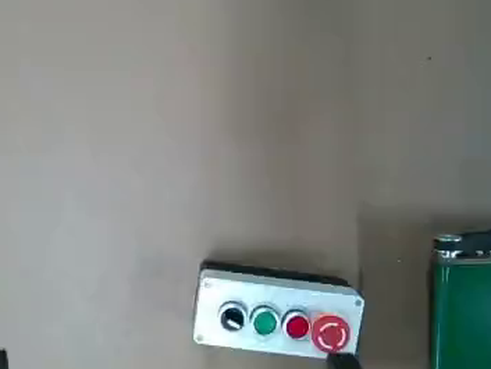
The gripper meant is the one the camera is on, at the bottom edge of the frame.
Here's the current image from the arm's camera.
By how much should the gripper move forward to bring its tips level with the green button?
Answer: about 377 millimeters
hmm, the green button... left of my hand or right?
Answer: right
